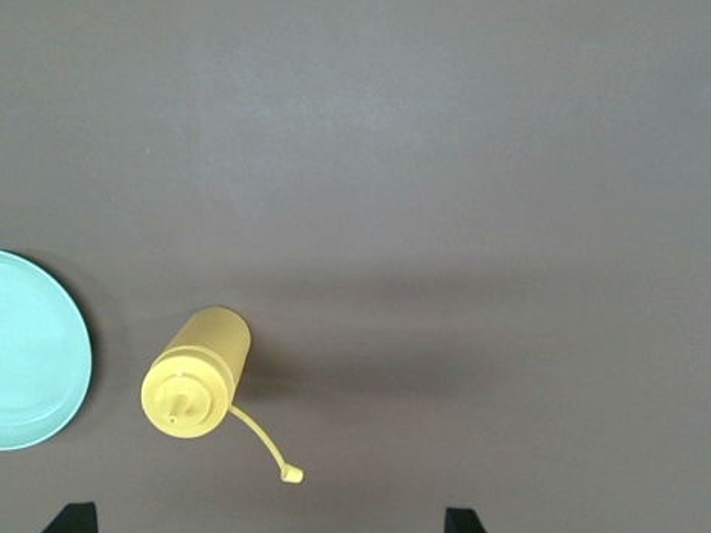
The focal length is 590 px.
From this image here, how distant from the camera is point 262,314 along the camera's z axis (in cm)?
56.0

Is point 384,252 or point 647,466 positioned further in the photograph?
point 647,466

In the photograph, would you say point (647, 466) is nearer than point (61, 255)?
No

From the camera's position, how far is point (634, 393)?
59.0cm

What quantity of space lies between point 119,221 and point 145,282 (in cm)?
6.2

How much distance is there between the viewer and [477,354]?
0.576 m

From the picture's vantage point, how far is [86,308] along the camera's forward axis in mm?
552

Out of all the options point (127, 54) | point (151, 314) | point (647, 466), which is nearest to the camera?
point (127, 54)

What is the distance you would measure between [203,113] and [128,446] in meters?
0.337

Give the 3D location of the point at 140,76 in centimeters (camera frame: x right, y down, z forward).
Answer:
(-19.2, -16.9, 52.5)

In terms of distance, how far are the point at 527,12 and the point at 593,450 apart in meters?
0.419

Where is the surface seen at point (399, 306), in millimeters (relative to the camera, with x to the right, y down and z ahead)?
(41, 39, 565)

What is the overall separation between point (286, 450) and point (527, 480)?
0.247 m

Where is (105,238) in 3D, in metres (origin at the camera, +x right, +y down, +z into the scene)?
(-0.236, -0.027, 0.543)

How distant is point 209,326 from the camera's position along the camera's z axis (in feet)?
1.601

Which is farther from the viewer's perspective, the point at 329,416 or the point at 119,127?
the point at 329,416

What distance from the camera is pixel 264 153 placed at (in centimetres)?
54.0

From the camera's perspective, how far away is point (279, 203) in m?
0.546

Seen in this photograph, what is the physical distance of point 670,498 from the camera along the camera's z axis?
1.999 ft

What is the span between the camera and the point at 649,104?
1.806 ft

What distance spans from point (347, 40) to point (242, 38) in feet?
0.303

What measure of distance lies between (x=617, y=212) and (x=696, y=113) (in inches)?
4.23

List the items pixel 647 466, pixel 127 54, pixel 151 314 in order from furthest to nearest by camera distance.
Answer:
pixel 647 466 → pixel 151 314 → pixel 127 54
